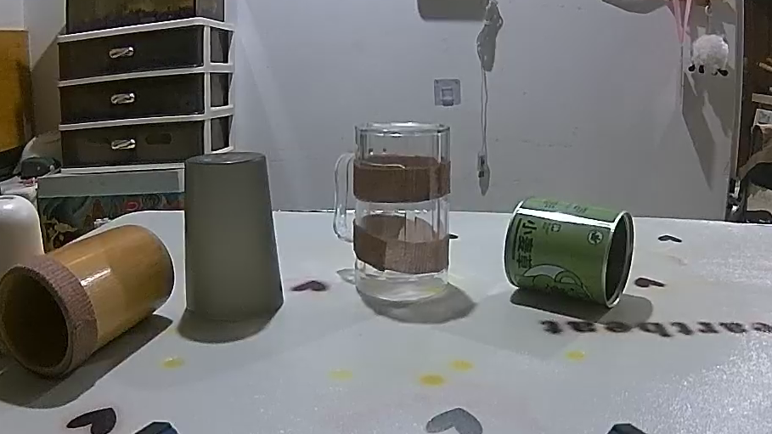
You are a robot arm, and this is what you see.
(1) Which side of the green printed cup located at column 570, row 254 would I tap, left or right as seen in the image, to move it closer to the grey cup located at column 233, row 235?
Solution: Right.
(2) Which way would a fan aimed from the grey cup located at column 233, row 235 at the green printed cup located at column 570, row 254 push the air, right or left as seen by the camera?
Solution: Right.
(3) After mirroring the image top-to-bottom, which would appear higher, the bamboo cup located at column 84, row 301 or the grey cup located at column 233, row 235?
Solution: The bamboo cup.
